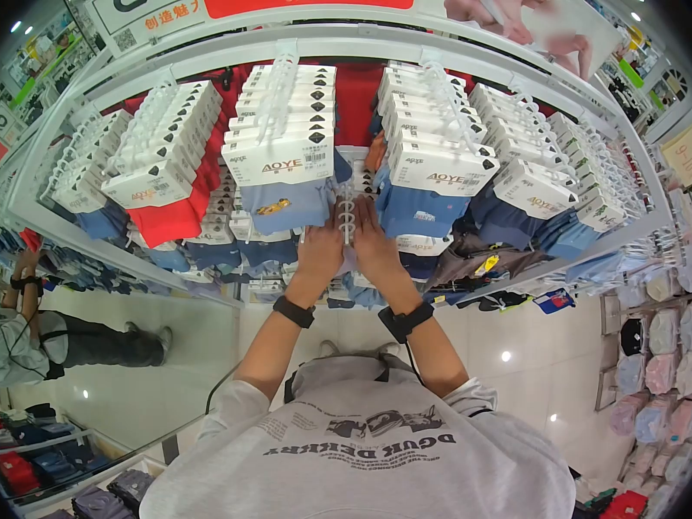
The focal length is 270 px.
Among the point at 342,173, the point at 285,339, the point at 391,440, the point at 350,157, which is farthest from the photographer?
the point at 350,157

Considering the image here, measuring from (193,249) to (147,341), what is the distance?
1.12 m

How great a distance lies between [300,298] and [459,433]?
0.30 m

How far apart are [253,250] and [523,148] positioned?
0.55 metres

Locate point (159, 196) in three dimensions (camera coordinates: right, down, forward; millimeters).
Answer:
(-244, -85, 280)

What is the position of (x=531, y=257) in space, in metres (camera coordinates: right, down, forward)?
(0.525, -0.010, 0.621)

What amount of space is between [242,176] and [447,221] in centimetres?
28.5

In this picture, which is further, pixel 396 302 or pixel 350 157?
pixel 350 157

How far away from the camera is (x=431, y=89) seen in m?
0.30

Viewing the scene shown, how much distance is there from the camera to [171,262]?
57.7 cm

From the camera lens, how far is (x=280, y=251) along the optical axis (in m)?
0.59

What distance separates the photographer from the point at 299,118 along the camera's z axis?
0.27 m

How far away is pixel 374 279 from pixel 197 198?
299 millimetres

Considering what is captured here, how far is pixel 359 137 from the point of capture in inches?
20.10

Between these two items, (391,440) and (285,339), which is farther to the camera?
(285,339)

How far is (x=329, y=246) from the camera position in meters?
0.45

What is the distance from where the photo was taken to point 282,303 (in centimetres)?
41.6

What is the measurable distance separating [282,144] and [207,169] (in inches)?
7.07

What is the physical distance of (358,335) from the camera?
55.55 inches

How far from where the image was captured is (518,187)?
10.82 inches

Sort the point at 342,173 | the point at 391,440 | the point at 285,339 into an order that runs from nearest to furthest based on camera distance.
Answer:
the point at 391,440 → the point at 285,339 → the point at 342,173

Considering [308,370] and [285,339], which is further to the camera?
[308,370]

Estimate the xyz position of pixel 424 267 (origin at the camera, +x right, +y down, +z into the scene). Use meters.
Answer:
(0.186, 0.019, 0.609)
